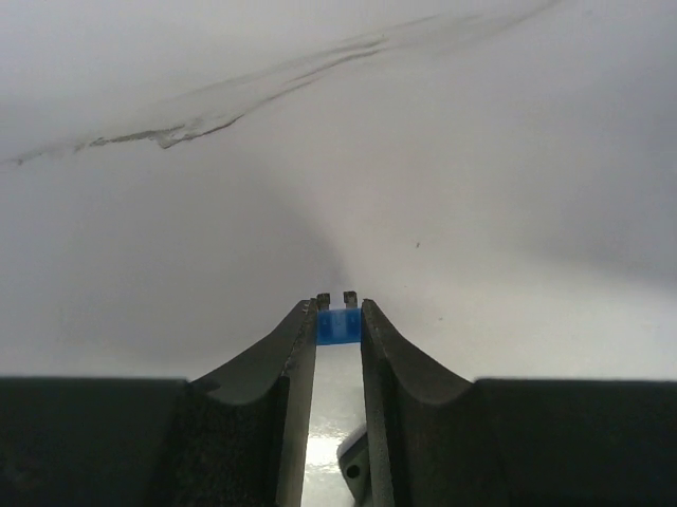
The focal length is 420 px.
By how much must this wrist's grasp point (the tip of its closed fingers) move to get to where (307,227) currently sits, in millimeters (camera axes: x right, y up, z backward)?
(-6, 29, -14)

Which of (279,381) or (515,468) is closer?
(515,468)

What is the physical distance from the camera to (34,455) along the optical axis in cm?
3.1

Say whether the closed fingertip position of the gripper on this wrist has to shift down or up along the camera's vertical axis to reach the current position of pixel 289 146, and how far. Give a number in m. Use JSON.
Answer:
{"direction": "up", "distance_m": 0.060}

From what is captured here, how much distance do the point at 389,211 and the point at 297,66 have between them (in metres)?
0.067

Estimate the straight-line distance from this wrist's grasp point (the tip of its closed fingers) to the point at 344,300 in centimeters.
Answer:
2.0

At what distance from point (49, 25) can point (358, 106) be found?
0.114 meters

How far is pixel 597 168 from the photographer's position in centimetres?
18.4

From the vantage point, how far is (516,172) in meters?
0.178

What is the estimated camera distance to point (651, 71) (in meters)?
0.186

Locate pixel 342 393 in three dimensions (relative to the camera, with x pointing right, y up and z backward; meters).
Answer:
(0.002, -0.057, -0.170)

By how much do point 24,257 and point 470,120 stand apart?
17.9 cm

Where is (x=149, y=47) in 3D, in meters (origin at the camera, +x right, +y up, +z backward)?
(-0.069, 0.076, -0.150)

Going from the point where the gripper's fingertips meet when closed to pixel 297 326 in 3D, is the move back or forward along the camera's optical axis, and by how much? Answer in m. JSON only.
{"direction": "back", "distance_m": 0.033}

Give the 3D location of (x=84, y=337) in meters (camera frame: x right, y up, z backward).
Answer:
(-0.095, -0.031, -0.153)

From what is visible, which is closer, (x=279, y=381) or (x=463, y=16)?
(x=279, y=381)

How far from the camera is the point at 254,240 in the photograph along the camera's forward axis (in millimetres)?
161

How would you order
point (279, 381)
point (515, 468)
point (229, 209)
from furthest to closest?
point (229, 209) → point (279, 381) → point (515, 468)

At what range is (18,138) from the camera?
0.476ft

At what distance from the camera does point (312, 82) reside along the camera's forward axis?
0.528ft

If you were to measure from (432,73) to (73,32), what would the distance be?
0.135 m

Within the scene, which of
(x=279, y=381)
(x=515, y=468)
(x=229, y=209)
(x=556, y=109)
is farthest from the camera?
(x=556, y=109)

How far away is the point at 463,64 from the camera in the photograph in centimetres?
17.1

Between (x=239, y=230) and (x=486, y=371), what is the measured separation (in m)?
0.121

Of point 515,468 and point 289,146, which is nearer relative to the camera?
point 515,468

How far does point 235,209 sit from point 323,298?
0.160 feet

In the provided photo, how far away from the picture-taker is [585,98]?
0.595 ft
